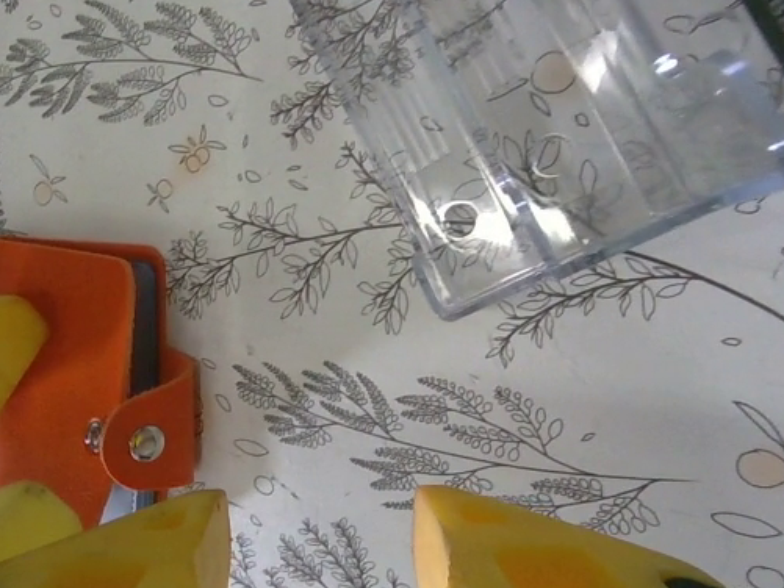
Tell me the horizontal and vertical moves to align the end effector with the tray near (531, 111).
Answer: 46 mm to the right and 50 mm up
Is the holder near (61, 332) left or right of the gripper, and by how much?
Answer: 77 mm to the left
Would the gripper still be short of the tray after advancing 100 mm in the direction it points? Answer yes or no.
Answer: no
